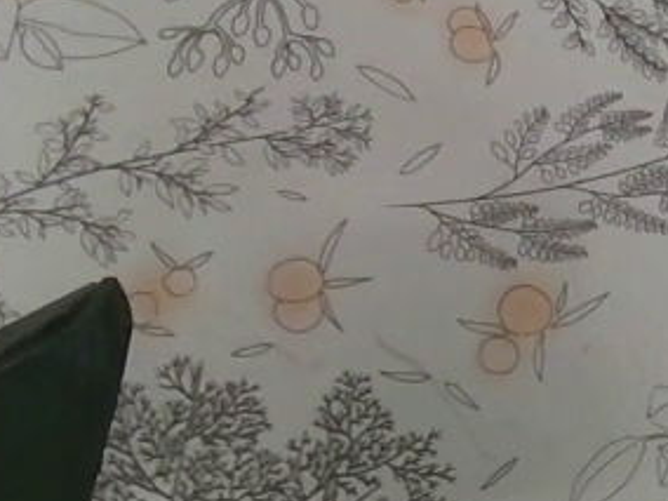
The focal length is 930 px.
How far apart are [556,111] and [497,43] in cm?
2.0

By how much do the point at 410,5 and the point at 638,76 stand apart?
0.06m

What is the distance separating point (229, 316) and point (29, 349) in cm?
6.9

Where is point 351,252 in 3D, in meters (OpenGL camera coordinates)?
(0.004, 0.000, -0.191)

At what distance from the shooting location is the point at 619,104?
203 millimetres

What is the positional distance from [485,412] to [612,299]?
37 millimetres

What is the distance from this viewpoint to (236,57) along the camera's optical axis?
7.78 inches

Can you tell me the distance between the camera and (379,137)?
19.7 centimetres

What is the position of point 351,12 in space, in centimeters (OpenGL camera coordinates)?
(0.4, 5.3, -20.2)

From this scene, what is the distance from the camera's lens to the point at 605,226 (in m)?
0.20

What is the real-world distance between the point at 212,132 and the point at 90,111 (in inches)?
0.98

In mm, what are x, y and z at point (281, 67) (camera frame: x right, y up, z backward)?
(-11, 39, -198)

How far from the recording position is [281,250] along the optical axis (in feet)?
0.62

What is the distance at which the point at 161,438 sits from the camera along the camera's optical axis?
0.18 meters

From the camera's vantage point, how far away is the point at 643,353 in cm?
19.2

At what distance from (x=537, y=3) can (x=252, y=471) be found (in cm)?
11.9

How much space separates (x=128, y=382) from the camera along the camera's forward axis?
18.3 cm

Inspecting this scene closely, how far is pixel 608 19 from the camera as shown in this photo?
0.21m
